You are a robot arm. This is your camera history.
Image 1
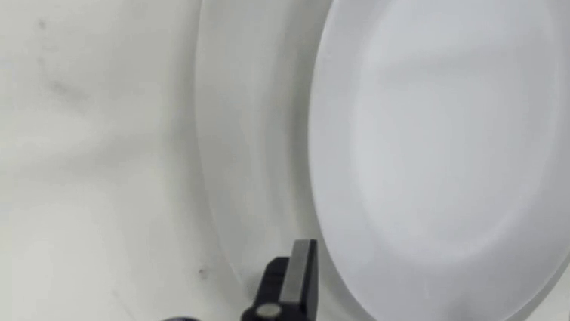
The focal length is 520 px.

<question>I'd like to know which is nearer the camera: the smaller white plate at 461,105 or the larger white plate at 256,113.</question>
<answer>larger white plate</answer>
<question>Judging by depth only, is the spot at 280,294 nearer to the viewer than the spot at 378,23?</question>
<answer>yes</answer>
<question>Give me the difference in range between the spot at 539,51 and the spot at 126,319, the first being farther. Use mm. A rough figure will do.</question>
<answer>69</answer>
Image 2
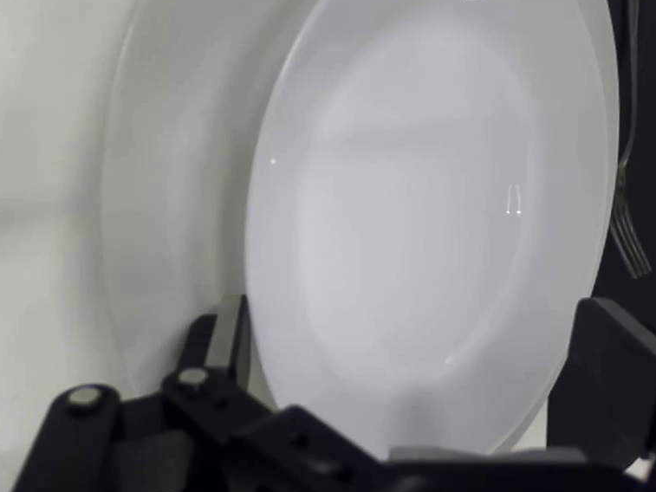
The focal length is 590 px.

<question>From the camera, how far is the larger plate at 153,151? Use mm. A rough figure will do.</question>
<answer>132</answer>
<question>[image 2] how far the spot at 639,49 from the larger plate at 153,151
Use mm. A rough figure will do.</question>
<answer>291</answer>
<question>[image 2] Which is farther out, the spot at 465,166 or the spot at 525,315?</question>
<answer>spot at 525,315</answer>
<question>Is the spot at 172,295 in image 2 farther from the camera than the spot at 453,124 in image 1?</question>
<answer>no</answer>
